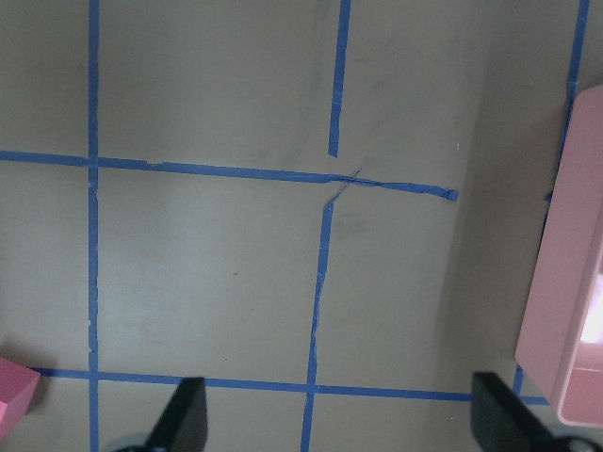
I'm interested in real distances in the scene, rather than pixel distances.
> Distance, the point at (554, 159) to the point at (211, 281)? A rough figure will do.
The straight-line distance between the point at (554, 159) and the point at (211, 281) is 0.38 m.
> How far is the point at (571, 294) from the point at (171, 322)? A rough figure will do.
The distance from the point at (571, 294) to the point at (171, 322) is 0.40 m.
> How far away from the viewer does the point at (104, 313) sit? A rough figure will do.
Relative to the camera, the point at (104, 313) sits at a depth of 0.47 m.
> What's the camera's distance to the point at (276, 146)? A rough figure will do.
The point at (276, 146) sits 0.44 m from the camera.
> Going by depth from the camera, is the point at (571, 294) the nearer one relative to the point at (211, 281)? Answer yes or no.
yes
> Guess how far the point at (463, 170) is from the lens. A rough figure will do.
The estimated depth of the point at (463, 170) from the camera is 0.45 m.
